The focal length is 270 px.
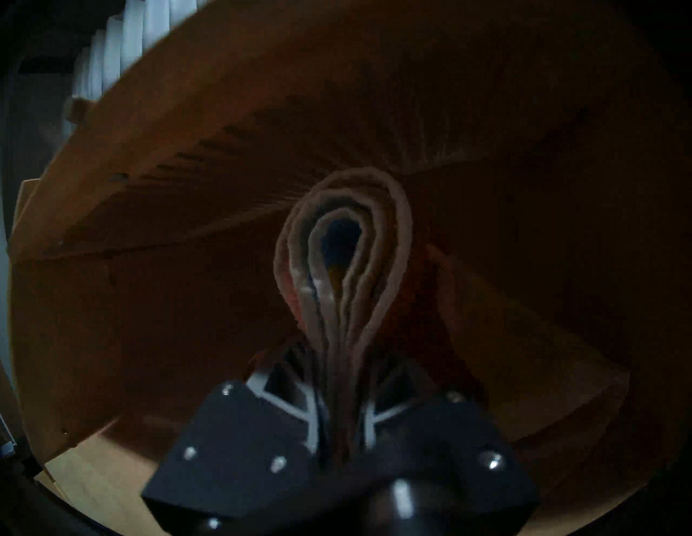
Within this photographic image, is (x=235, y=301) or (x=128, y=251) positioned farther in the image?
(x=235, y=301)

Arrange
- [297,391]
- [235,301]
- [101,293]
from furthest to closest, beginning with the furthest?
[235,301] → [101,293] → [297,391]

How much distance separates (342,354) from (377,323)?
17 millimetres

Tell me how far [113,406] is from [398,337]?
272 millimetres

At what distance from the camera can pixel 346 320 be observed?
9.5 cm

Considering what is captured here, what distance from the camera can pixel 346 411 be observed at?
3.40 inches

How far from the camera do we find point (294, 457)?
2.13 inches

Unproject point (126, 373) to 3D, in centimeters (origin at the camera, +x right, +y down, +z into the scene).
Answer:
(-20.8, 10.4, 22.1)

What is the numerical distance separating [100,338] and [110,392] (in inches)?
2.02

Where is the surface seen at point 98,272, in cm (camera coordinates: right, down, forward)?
(-22.8, 0.7, 21.3)

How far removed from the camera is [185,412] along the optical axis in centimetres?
19.5

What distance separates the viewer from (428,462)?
0.051m

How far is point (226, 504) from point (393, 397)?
0.180 feet

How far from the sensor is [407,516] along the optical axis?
0.040m

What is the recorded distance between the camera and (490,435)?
58 mm

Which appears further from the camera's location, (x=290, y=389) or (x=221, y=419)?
(x=290, y=389)

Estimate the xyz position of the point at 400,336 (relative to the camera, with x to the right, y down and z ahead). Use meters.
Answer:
(0.023, 0.028, 0.103)

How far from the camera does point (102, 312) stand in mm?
210

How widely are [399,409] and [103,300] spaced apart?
280mm

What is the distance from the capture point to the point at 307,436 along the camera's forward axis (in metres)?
0.063

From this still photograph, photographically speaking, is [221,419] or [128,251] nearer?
[221,419]

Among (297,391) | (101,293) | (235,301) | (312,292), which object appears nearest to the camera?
(297,391)

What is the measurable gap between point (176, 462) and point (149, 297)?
26.6 cm
